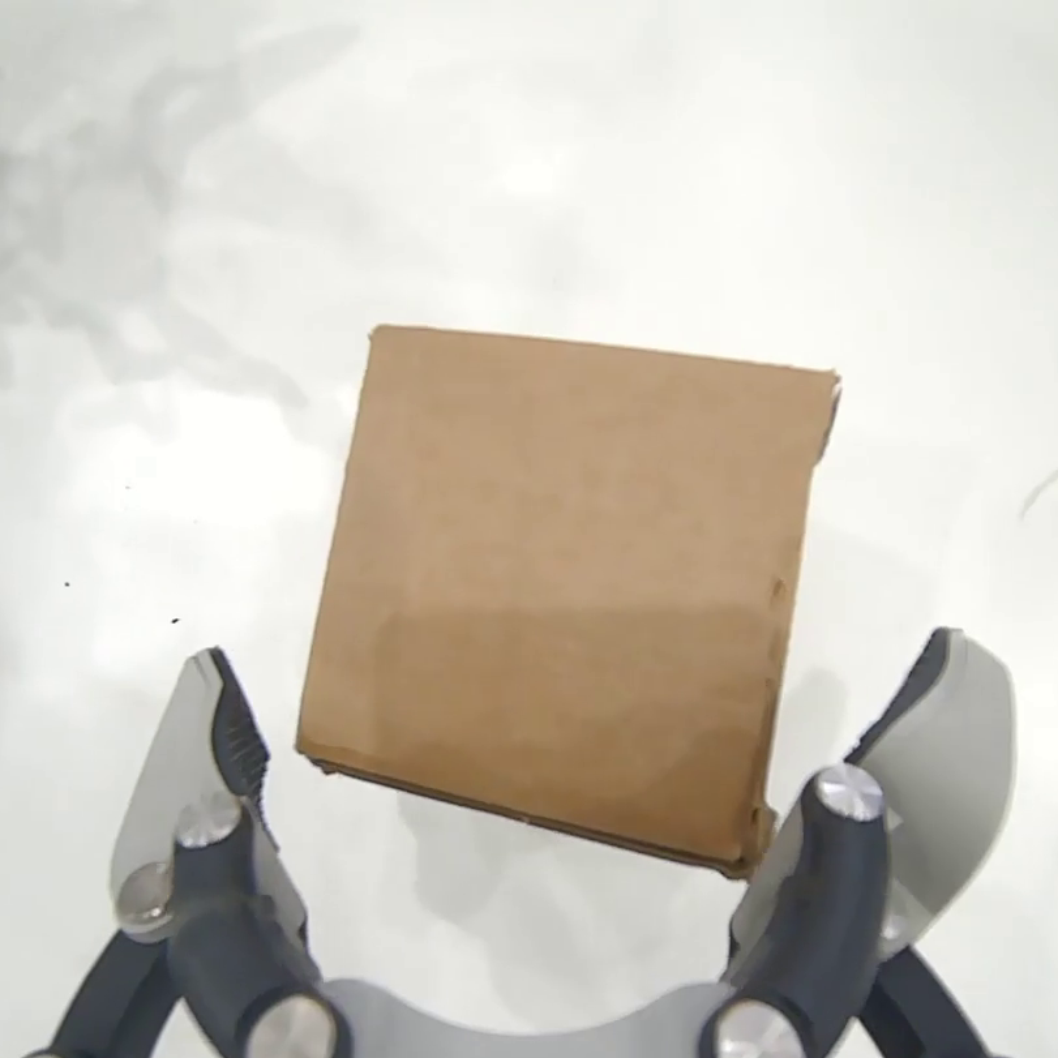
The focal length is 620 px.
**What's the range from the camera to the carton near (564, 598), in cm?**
Around 10 cm

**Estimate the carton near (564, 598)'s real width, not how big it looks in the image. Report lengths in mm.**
Around 76 mm

